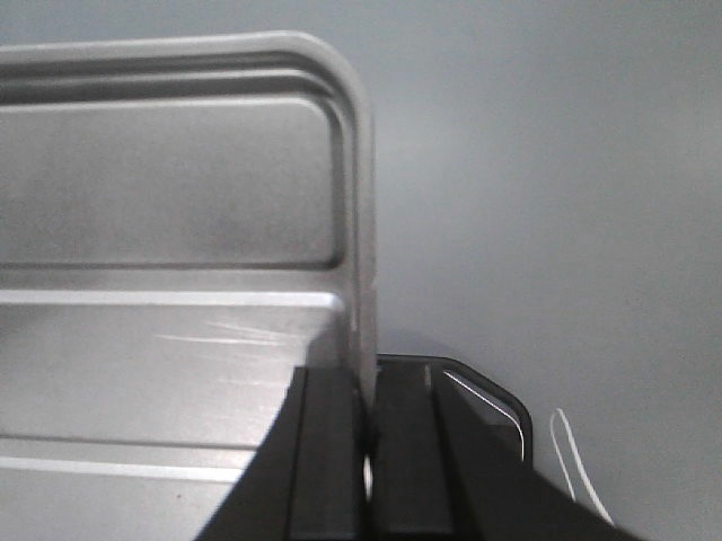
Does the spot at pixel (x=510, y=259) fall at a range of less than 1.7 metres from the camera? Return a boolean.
True

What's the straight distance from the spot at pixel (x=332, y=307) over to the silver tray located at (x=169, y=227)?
0.043 metres.

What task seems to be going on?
The gripper seems to be at the edge of a tray, perhaps to grasp or move it.

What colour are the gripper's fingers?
The gripper's fingers are black.

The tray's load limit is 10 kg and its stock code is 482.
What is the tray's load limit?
10 kg

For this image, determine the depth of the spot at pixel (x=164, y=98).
0.126 metres.

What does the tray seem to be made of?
It seems to be made of metal.

